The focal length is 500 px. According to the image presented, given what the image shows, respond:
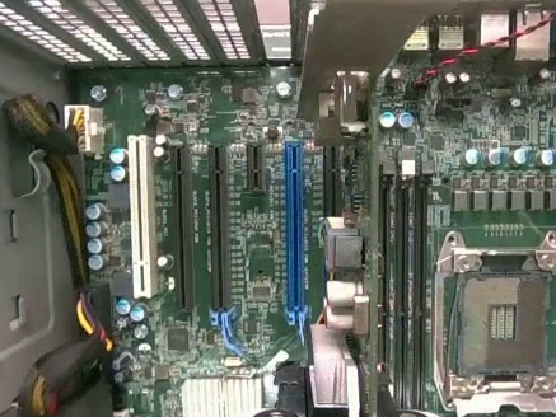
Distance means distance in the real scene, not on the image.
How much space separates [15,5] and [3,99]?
48 mm

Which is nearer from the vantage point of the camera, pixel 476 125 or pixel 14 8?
pixel 14 8

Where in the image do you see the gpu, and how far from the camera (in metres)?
(331, 380), 0.119 metres

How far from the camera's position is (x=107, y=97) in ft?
0.91

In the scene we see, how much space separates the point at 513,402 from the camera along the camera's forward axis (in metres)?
0.26

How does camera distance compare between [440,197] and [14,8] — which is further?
[440,197]

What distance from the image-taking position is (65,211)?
26.6 centimetres

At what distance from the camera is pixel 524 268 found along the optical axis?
10.56 inches

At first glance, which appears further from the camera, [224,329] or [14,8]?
[224,329]

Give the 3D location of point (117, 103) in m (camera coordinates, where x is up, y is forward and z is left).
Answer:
(0.056, 0.277, 0.086)

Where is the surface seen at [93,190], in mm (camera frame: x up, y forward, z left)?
(10, 279, 100)

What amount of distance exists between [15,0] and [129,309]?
15.6 centimetres

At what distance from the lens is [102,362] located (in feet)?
0.84

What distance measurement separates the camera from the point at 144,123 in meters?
0.28

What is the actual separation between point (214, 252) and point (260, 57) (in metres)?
0.10

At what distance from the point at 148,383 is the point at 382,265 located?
14.7 cm

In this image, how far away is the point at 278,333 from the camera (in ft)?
0.91

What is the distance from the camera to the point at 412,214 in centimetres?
27.0
